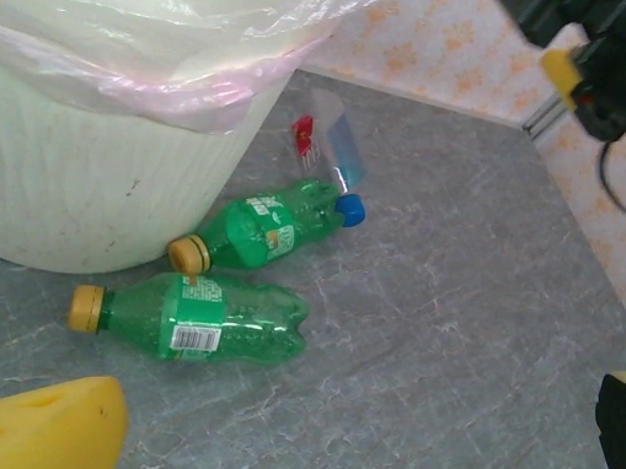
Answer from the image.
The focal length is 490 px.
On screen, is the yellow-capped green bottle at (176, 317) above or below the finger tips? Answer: In the frame, the yellow-capped green bottle at (176, 317) is above the finger tips.
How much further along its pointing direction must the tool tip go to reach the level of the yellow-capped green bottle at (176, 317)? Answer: Around 18.7 cm to go.
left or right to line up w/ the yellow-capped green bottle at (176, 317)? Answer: The yellow-capped green bottle at (176, 317)? left.
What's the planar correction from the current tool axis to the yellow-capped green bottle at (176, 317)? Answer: It's 11.9 cm to the left and 12.3 cm down in the gripper's frame.
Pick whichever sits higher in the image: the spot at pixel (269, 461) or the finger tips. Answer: The finger tips are higher in the image.
